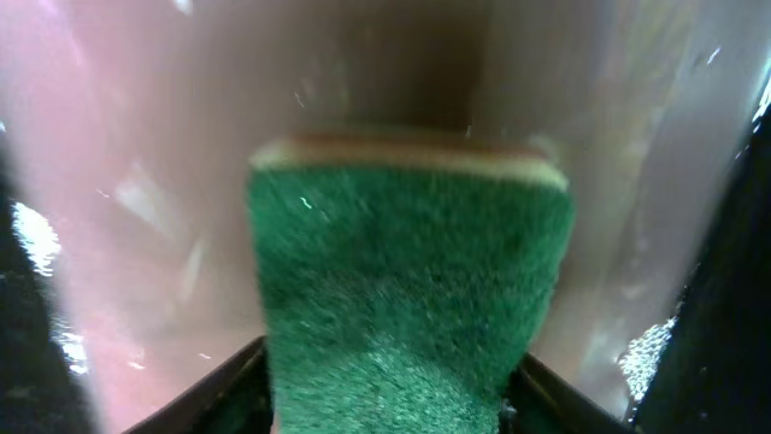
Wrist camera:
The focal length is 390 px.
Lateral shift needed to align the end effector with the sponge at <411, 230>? My estimate is 0.5 cm right.
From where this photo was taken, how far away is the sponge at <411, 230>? It's about 6.7 cm away.
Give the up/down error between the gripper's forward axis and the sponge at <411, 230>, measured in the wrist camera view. Move 4.1 cm up.
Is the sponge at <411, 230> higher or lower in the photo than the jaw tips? In the photo, the sponge at <411, 230> appears higher than the jaw tips.
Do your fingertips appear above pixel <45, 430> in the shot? Yes.
